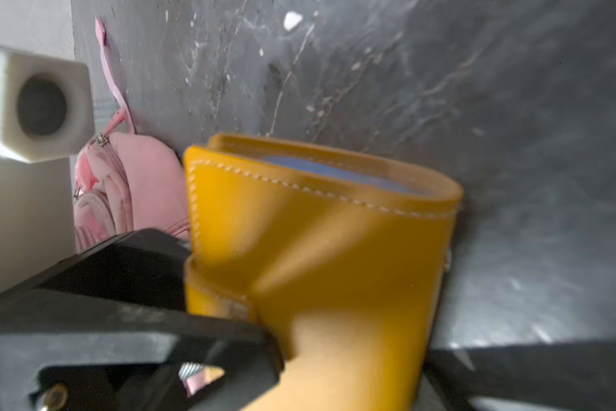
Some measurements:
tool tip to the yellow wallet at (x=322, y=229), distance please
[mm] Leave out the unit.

46

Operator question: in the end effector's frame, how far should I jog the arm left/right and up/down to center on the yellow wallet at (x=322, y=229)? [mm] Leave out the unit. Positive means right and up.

6, 45

